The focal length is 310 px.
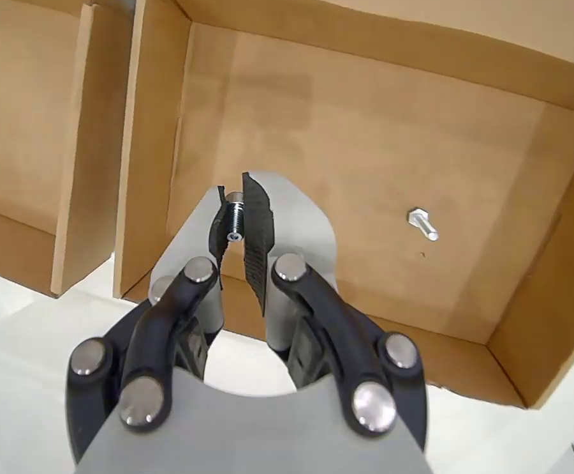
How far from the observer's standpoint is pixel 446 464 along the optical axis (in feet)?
1.215

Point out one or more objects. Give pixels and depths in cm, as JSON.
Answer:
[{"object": "held bolt", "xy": [236, 221], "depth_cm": 12.3}]

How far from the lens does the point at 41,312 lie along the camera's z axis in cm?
31.7

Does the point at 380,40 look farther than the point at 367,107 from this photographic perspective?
No

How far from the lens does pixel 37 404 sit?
0.341m

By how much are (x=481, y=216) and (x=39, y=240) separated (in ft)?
1.251

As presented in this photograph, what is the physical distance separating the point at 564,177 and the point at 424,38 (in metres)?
0.160

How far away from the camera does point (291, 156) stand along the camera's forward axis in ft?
0.776

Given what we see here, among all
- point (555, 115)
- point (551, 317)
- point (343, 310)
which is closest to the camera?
point (343, 310)

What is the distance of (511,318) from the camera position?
0.877ft

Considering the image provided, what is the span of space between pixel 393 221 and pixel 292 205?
17.0 cm

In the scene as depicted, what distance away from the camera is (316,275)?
0.287 ft

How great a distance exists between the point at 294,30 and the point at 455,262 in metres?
0.218

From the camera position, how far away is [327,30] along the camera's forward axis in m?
0.173

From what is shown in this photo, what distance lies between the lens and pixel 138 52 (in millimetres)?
152

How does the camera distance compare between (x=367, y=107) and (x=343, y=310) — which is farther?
(x=367, y=107)

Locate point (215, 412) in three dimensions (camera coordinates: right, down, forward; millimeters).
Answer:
(-14, 33, 60)

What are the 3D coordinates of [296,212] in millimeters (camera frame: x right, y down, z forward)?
(2, -8, 103)
